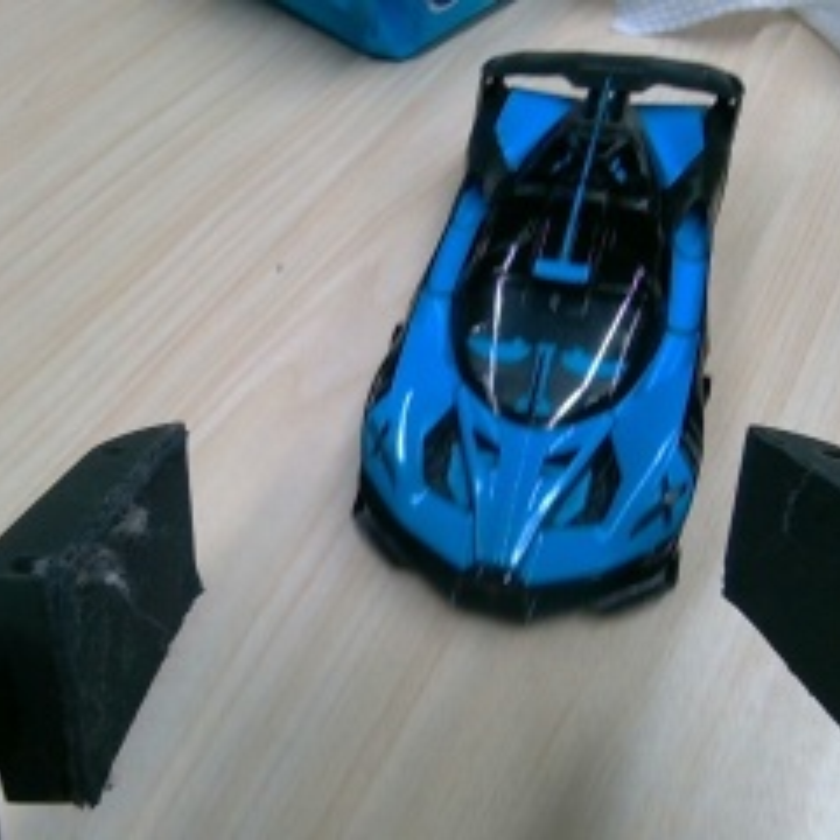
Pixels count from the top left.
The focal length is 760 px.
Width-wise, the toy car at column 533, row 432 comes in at 6.2 cm.
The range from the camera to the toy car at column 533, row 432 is 15.0 cm.
